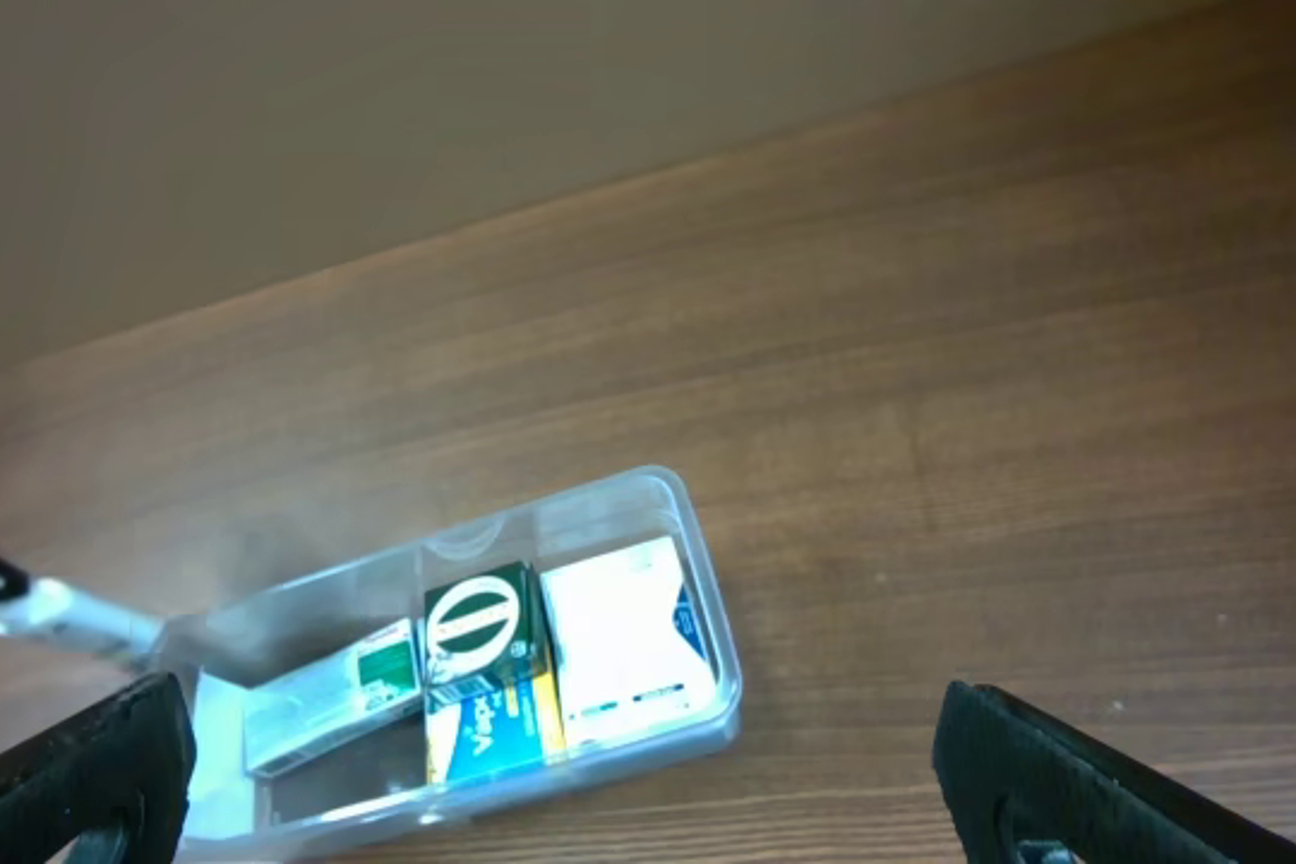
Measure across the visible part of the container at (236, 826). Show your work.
Real size ~ 15.2 cm
Opposite edges: (395, 547), (476, 814)
Size in the image = sqrt((476 - 395)**2 + (814 - 547)**2) = 279 px
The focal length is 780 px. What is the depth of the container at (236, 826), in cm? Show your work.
Distance from the camera = focal length * real size / size in the image = 780 * 15.2 / 279 = 42.5 cm
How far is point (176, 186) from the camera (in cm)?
68.0
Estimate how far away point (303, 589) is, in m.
0.46
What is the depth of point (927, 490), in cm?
45.1
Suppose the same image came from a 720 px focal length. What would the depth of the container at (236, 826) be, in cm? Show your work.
Distance from the camera = focal length * real size / size in the image = 720 * 15.2 / 279 = 39.2 cm
